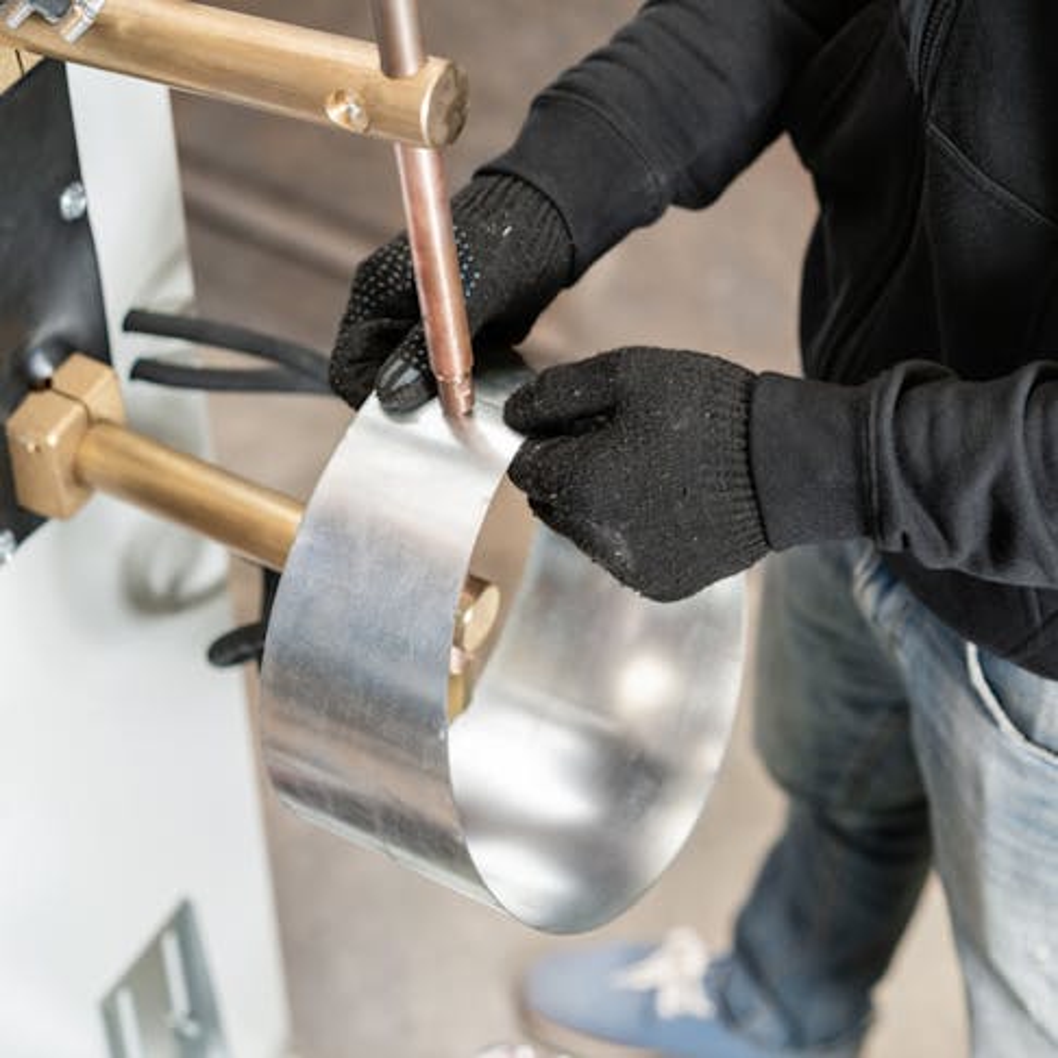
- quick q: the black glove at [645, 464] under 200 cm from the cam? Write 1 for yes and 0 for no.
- 1
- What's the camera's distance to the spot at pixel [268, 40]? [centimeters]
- around 102.5 cm
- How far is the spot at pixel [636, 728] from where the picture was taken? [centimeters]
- around 131.2 cm
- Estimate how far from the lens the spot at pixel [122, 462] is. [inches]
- around 48.3 in
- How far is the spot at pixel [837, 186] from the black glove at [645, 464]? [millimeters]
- around 255 mm
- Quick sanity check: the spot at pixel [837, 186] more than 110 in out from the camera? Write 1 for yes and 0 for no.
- 0
